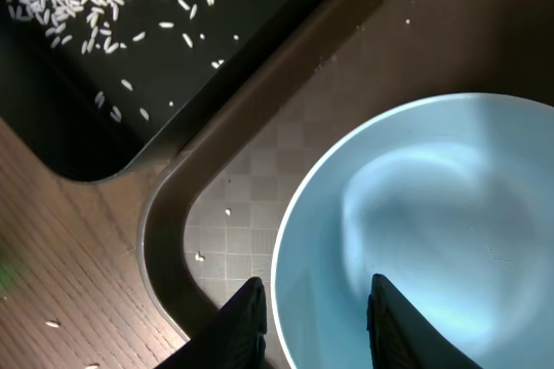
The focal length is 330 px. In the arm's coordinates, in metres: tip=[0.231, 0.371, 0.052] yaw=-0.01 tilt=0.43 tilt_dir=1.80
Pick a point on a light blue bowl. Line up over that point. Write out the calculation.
Light blue bowl: at (472, 198)
Spot straight below the gripper: (322, 266)
Error right in the image ≈ 0.063 m
Error up in the image ≈ 0.028 m
Image right, in the arm's axes = (cos(yaw), sin(yaw)) = (cos(-0.01), sin(-0.01)) = (1.000, -0.010)
Image up, in the arm's axes = (-sin(yaw), cos(yaw)) = (0.010, 1.000)
Move = error right × image right + error up × image up = 0.063 × (1.000, -0.010) + 0.028 × (0.010, 1.000) = (0.063, 0.027) m
Target = tip + move = (0.231, 0.371) + (0.063, 0.027) = (0.294, 0.398) m
Length of the move = √(0.063² + 0.027²) = 0.069 m
Lined up before the move (within 0.02 m)? 0.069 ≥ 0.02, so no
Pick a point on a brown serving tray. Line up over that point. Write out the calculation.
Brown serving tray: at (550, 51)
Spot straight below the gripper: (322, 266)
Error right in the image ≈ 0.094 m
Error up in the image ≈ 0.089 m
Image right, in the arm's axes = (cos(yaw), sin(yaw)) = (cos(-0.01), sin(-0.01)) = (1.000, -0.010)
Image up, in the arm's axes = (-sin(yaw), cos(yaw)) = (0.010, 1.000)
Move = error right × image right + error up × image up = 0.094 × (1.000, -0.010) + 0.089 × (0.010, 1.000) = (0.095, 0.088) m
Target = tip + move = (0.231, 0.371) + (0.095, 0.088) = (0.326, 0.459) m
Length of the move = √(0.095² + 0.088²) = 0.129 m
Lined up before the move (within 0.02 m)? 0.129 ≥ 0.02, so no
